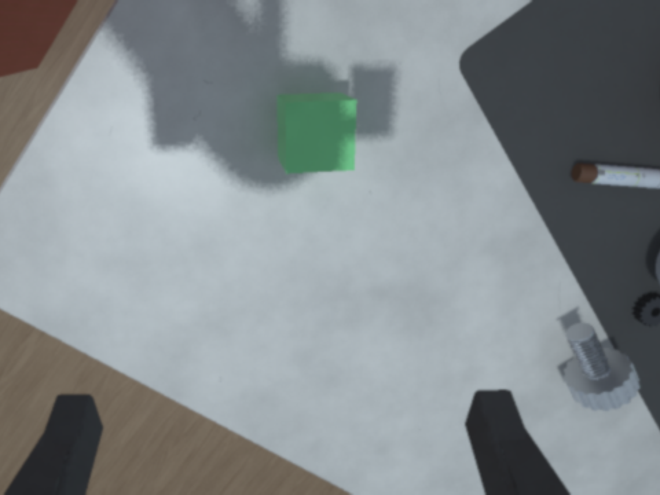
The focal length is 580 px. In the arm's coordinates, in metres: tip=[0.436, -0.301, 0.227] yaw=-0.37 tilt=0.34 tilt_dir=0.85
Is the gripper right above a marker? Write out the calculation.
Marker: at (642, 178)
Going straight down, the gripper lands at: (231, 160)
Gap right in the picture ≈ 0.280 m
Gap up in the picture ≈ -0.021 m
Picture right, in the arm's axes = (cos(yaw), sin(yaw)) = (cos(-0.37), sin(-0.37)) = (0.932, -0.362)
Picture up, in the arm's axes = (-sin(yaw), cos(yaw)) = (0.362, 0.932)
Move = gap right × picture right + gap up × picture up = 0.280 × (0.932, -0.362) + (-0.021) × (0.362, 0.932) = (0.253, -0.121) m
New position = tip + move = (0.436, -0.301) + (0.253, -0.121) = (0.689, -0.422) m
Length of the move = √(0.253² + (-0.121)²) = 0.280 m
Lined up (within 0.02 m)? 0.280 ≥ 0.02, so no
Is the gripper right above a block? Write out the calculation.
Block: at (316, 132)
Going straight down, the gripper lands at: (231, 160)
Gap right in the picture ≈ 0.048 m
Gap up in the picture ≈ 0.023 m
Picture right, in the arm's axes = (cos(yaw), sin(yaw)) = (cos(-0.37), sin(-0.37)) = (0.932, -0.362)
Picture up, in the arm's axes = (-sin(yaw), cos(yaw)) = (0.362, 0.932)
Move = gap right × picture right + gap up × picture up = 0.048 × (0.932, -0.362) + 0.023 × (0.362, 0.932) = (0.053, 0.004) m
New position = tip + move = (0.436, -0.301) + (0.053, 0.004) = (0.489, -0.297) m
Length of the move = √(0.053² + 0.004²) = 0.053 m
Lined up (within 0.02 m)? 0.053 ≥ 0.02, so no
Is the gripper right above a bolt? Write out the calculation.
Bolt: at (598, 371)
Going straight down, the gripper lands at: (231, 160)
Gap right in the picture ≈ 0.261 m
Gap up in the picture ≈ -0.162 m
Picture right, in the arm's axes = (cos(yaw), sin(yaw)) = (cos(-0.37), sin(-0.37)) = (0.932, -0.362)
Picture up, in the arm's axes = (-sin(yaw), cos(yaw)) = (0.362, 0.932)
Move = gap right × picture right + gap up × picture up = 0.261 × (0.932, -0.362) + (-0.162) × (0.362, 0.932) = (0.185, -0.245) m
New position = tip + move = (0.436, -0.301) + (0.185, -0.245) = (0.621, -0.546) m
Length of the move = √(0.185² + (-0.245)²) = 0.307 m
Lined up (within 0.02 m)? 0.307 ≥ 0.02, so no
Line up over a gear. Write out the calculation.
Gear: at (652, 308)
Going straight down, the gripper lands at: (231, 160)
Gap right in the picture ≈ 0.313 m
Gap up in the picture ≈ -0.125 m
Picture right, in the arm's axes = (cos(yaw), sin(yaw)) = (cos(-0.37), sin(-0.37)) = (0.932, -0.362)
Picture up, in the arm's axes = (-sin(yaw), cos(yaw)) = (0.362, 0.932)
Move = gap right × picture right + gap up × picture up = 0.313 × (0.932, -0.362) + (-0.125) × (0.362, 0.932) = (0.246, -0.230) m
New position = tip + move = (0.436, -0.301) + (0.246, -0.230) = (0.682, -0.531) m
Length of the move = √(0.246² + (-0.230)²) = 0.337 m
Lined up already (within 0.02 m)? 0.337 ≥ 0.02, so no
